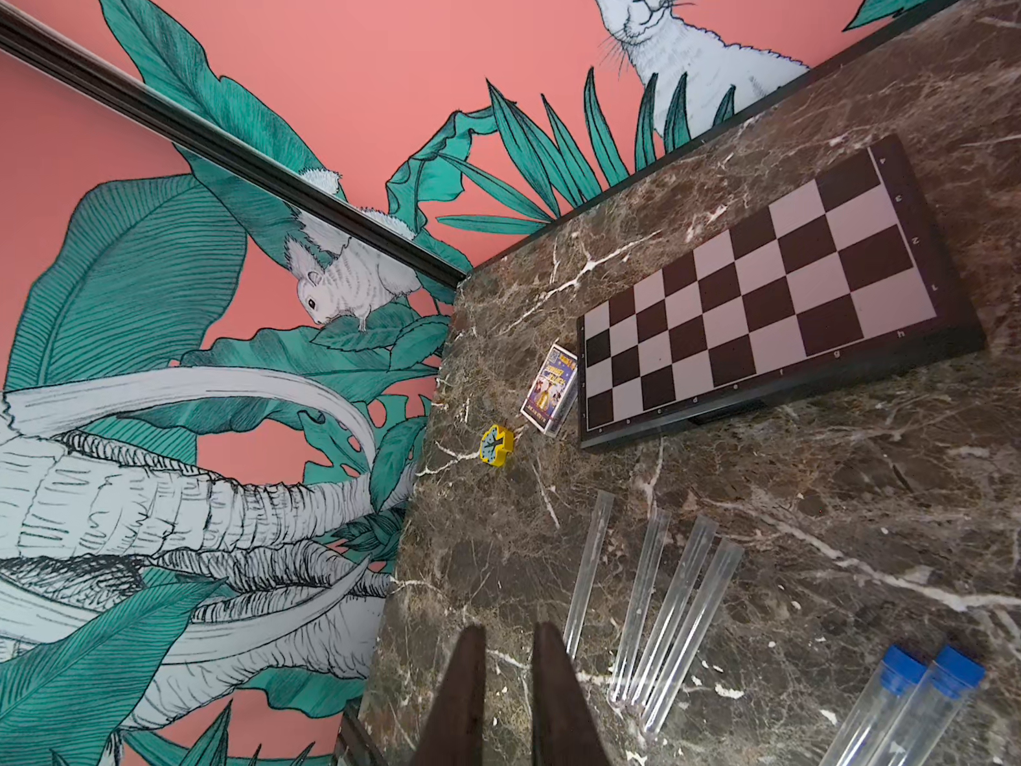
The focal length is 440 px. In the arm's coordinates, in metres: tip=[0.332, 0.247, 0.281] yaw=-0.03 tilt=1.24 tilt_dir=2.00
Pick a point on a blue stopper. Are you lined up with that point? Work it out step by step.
Blue stopper: pixel (959, 675)
Spot straight below the gripper: (891, 662)
Error right in the picture ~ 0.026 m
Error up in the picture ~ -0.005 m
Picture right, in the arm's axes = (cos(yaw), sin(yaw)) = (cos(-0.03), sin(-0.03)) = (1.000, -0.030)
Picture up, in the arm's axes = (-sin(yaw), cos(yaw)) = (0.030, 1.000)
Move = error right * picture right + error up * picture up = 0.026 * (1.000, -0.030) + (-0.005) * (0.030, 1.000) = (0.026, -0.006) m
New position = tip + move = (0.332, 0.247) + (0.026, -0.006) = (0.358, 0.241) m
Length of the move = sqrt(0.026**2 + (-0.006)**2) = 0.027 m
Lined up (within 0.02 m)? 0.027 >= 0.02, so no
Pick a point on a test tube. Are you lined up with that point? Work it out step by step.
Test tube: pixel (657, 527)
Spot straight below the gripper: (891, 662)
Error right in the picture ~ -0.128 m
Error up in the picture ~ 0.092 m
Picture right, in the arm's axes = (cos(yaw), sin(yaw)) = (cos(-0.03), sin(-0.03)) = (1.000, -0.030)
Picture up, in the arm's axes = (-sin(yaw), cos(yaw)) = (0.030, 1.000)
Move = error right * picture right + error up * picture up = -0.128 * (1.000, -0.030) + 0.092 * (0.030, 1.000) = (-0.125, 0.096) m
New position = tip + move = (0.332, 0.247) + (-0.125, 0.096) = (0.207, 0.343) m
Length of the move = sqrt((-0.125)**2 + 0.096**2) = 0.158 m
Lined up (within 0.02 m)? 0.158 >= 0.02, so no
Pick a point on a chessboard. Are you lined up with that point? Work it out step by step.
Chessboard: pixel (817, 300)
Spot straight below the gripper: (891, 662)
Error right in the picture ~ 0.038 m (as if seen from straight overhead; perspective puts the point's pixel left of the landing spot)
Error up in the picture ~ 0.196 m
Picture right, in the arm's axes = (cos(yaw), sin(yaw)) = (cos(-0.03), sin(-0.03)) = (1.000, -0.030)
Picture up, in the arm's axes = (-sin(yaw), cos(yaw)) = (0.030, 1.000)
Move = error right * picture right + error up * picture up = 0.038 * (1.000, -0.030) + 0.196 * (0.030, 1.000) = (0.044, 0.195) m
New position = tip + move = (0.332, 0.247) + (0.044, 0.195) = (0.376, 0.442) m
Length of the move = sqrt(0.044**2 + 0.195**2) = 0.200 m
Lined up (within 0.02 m)? 0.200 >= 0.02, so no
